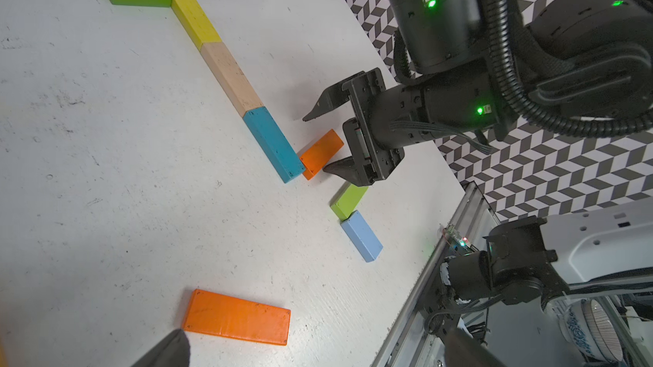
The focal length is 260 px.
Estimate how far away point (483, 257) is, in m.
0.36
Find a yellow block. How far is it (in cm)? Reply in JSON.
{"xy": [197, 24], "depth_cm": 30.9}
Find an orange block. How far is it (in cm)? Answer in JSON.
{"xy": [218, 314], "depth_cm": 21.0}
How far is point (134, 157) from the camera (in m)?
0.23
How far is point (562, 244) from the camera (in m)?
0.28
